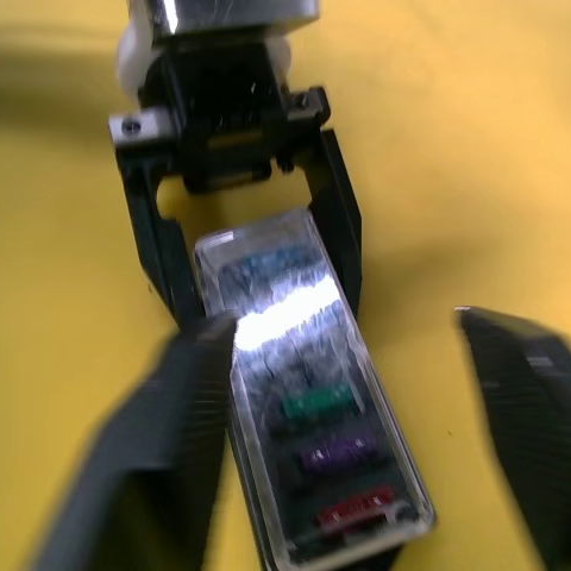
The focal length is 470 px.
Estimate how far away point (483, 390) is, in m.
0.10
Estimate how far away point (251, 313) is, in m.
0.14
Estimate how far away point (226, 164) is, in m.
0.18
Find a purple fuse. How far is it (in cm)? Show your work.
Location: (328, 457)
Edges: (301, 463), (377, 445)
Apparent size = sqrt((377 - 301)**2 + (463 - 445)**2) = 78 px
Physical size ~ 2.0 cm
Depth = focal length * physical size / apparent size = 470 * 2.0 / 78 = 12.1 cm
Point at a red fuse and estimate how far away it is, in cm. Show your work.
Location: (361, 508)
Edges: (318, 522), (393, 497)
Apparent size = sqrt((393 - 318)**2 + (522 - 497)**2) = 79 px
Physical size ~ 1.9 cm
Depth = focal length * physical size / apparent size = 470 * 1.9 / 79 = 11.3 cm
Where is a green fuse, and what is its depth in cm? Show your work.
Location: (315, 403)
Edges: (283, 411), (353, 394)
Apparent size = sqrt((353 - 283)**2 + (411 - 394)**2) = 72 px
Physical size ~ 1.9 cm
Depth = focal length * physical size / apparent size = 470 * 1.9 / 72 = 12.4 cm
